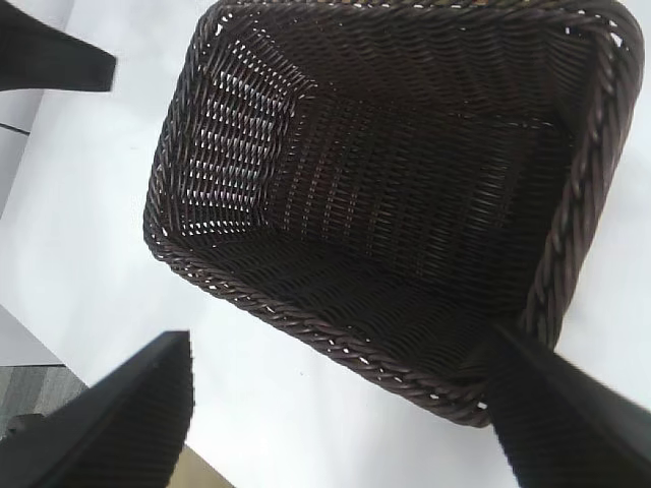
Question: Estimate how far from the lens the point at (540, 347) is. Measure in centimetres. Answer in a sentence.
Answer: The point at (540, 347) is at a depth of 10.4 cm.

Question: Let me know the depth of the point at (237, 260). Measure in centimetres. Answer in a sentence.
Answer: Along the camera's viewing axis, the point at (237, 260) is 34.4 cm out.

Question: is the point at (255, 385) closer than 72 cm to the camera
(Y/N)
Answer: Y

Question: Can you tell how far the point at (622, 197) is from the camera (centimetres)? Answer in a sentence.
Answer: The point at (622, 197) sits 30.3 cm from the camera.

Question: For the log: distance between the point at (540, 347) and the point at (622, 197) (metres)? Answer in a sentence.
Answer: The segment joining the point at (540, 347) and the point at (622, 197) has a length of 0.240 m.

